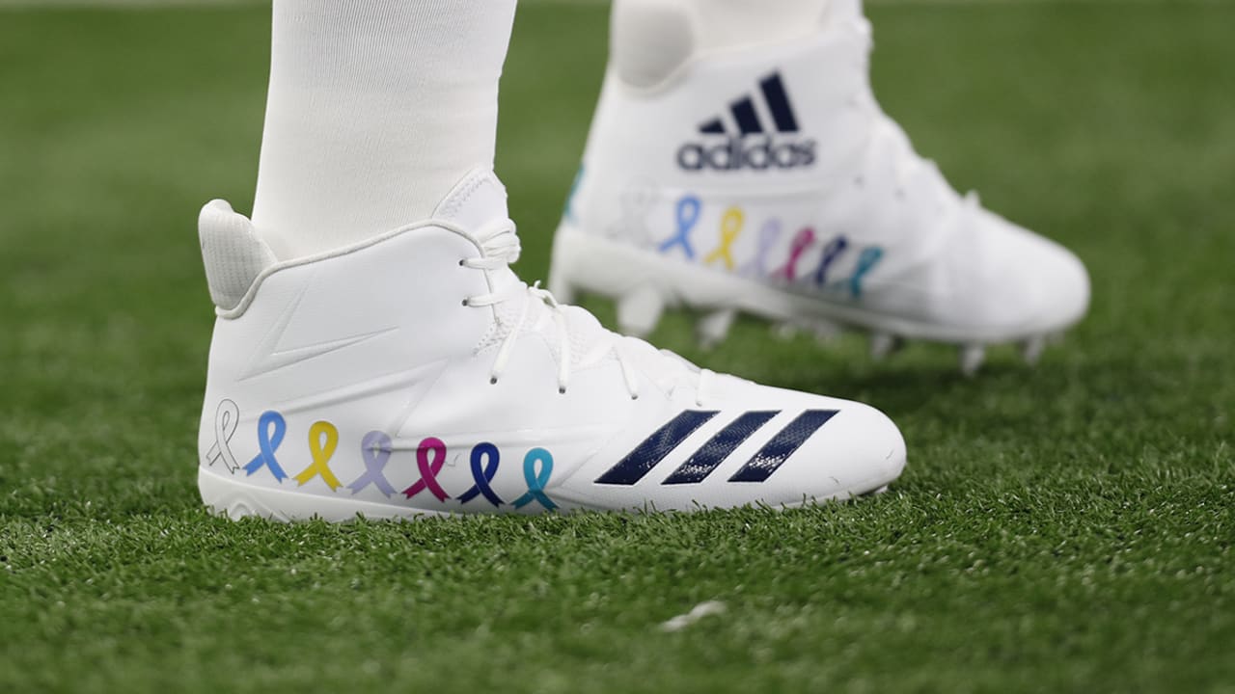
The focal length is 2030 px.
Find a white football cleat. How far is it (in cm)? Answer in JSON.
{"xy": [484, 389], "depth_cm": 89.2}
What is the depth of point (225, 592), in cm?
81.6
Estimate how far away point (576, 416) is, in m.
0.901
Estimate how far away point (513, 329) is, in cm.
90.0
